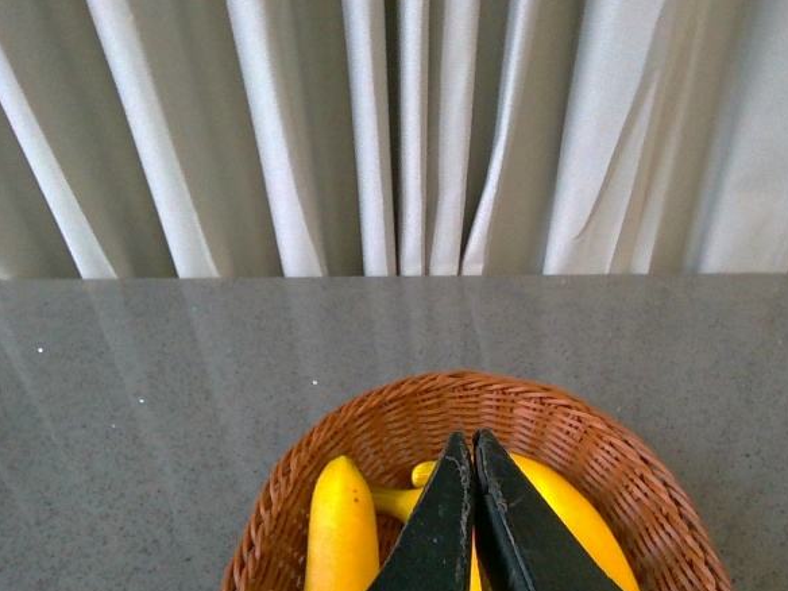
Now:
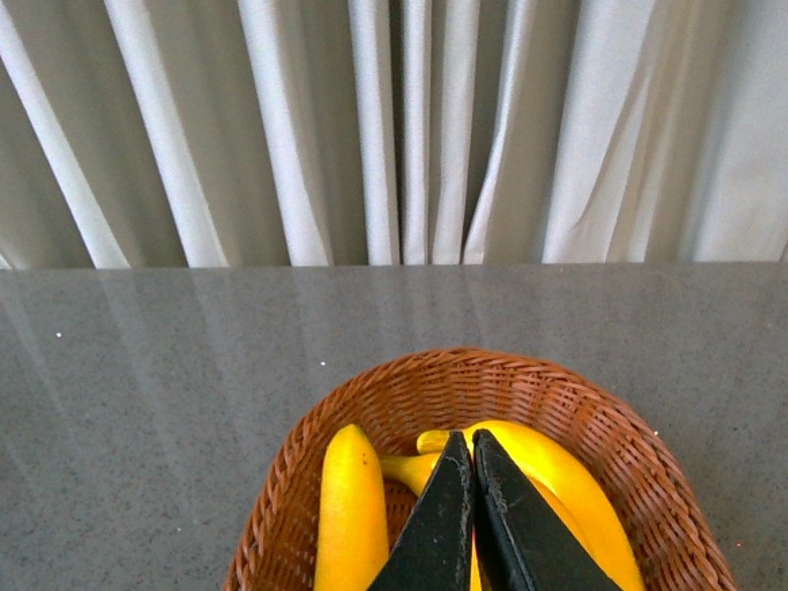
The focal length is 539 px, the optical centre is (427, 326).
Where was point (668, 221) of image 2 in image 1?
[673, 232]
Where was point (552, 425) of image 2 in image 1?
[555, 455]
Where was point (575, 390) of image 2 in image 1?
[580, 418]
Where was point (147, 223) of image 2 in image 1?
[135, 231]
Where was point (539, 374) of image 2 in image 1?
[541, 400]
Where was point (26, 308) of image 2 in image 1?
[7, 321]
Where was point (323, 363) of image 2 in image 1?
[315, 382]
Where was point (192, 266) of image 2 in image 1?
[181, 276]
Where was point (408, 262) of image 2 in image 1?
[404, 273]
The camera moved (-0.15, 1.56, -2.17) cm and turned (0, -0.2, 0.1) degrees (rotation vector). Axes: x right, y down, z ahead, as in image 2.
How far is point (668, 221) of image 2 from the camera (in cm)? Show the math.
Same point in image 1: (673, 232)
Lens distortion: small
With the camera's turn undone = (673, 232) rotated by (0, 0.2, -0.1) degrees = (675, 231)
Parallax in y = 231 - 221 = 10 px
Pixels from centre = 231 - 326 = -95 px
Depth = (focal length * move down - pixels from centre * move ahead) / parallax = (539 * 1.56 - (-95) * (-2.17)) / 10 = (840.84 - 206.15) / 10 = 634.69 / 10 = 63.5 cm
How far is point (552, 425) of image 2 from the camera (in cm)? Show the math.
Same point in image 1: (555, 455)
Lens distortion: small
With the camera's turn undone = (555, 455) rotated by (0, 0.2, -0.1) degrees = (557, 455)
Parallax in y = 455 - 425 = 30 px
Pixels from centre = 455 - 326 = 129 px
Depth = (focal length * move down - pixels from centre * move ahead) / parallax = (539 * 1.56 - 129 * (-2.17)) / 30 = (840.84 - (-279.93)) / 30 = 1120.77 / 30 = 37.4 cm
